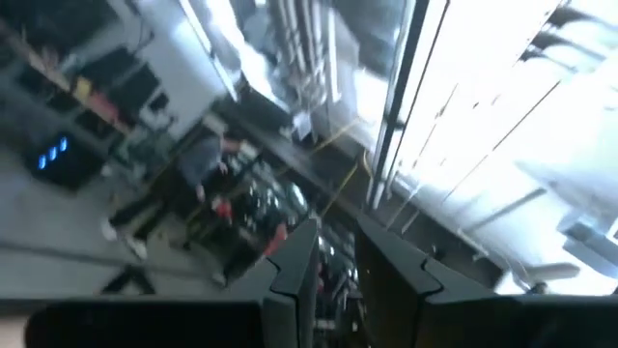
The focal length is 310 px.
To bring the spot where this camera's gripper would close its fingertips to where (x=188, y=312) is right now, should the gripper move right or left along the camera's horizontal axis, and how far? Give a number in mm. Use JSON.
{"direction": "left", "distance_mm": 24}

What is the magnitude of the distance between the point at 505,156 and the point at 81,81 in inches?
169.56

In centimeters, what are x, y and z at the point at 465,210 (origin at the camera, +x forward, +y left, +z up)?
(378.1, -188.2, -40.5)

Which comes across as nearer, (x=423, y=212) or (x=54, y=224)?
(x=54, y=224)

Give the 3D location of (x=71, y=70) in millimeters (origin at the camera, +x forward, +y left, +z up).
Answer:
(3180, 2461, 1099)

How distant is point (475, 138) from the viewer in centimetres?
289.3

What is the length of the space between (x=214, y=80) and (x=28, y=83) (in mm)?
2075

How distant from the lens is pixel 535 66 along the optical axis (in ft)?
6.662

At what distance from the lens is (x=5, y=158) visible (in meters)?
2.893

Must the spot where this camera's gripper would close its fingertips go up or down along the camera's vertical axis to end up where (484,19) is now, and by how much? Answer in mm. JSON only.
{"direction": "up", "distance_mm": 1038}

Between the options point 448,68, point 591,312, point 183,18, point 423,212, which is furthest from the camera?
point 423,212

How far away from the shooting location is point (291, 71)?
13.570 ft

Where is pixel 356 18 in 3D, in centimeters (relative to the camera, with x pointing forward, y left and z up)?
(290.1, -42.7, 147.3)

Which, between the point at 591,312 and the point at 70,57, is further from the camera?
the point at 70,57

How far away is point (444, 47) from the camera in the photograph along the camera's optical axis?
2.358m

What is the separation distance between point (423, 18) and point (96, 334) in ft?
8.711

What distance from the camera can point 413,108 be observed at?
3092 millimetres

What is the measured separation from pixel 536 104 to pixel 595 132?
16.16 inches

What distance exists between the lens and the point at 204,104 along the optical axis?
4.475 metres

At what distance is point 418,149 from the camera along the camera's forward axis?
140.14 inches

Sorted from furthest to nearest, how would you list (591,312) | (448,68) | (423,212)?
(423,212) > (448,68) > (591,312)

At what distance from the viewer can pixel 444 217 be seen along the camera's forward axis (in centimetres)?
416.6

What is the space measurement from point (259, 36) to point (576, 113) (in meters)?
3.374

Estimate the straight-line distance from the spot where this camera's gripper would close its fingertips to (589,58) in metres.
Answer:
2.440

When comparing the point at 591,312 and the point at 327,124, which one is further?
the point at 327,124

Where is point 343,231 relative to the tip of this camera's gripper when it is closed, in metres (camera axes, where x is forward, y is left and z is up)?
(4.621, -0.477, -0.805)

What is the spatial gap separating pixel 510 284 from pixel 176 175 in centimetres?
480.3
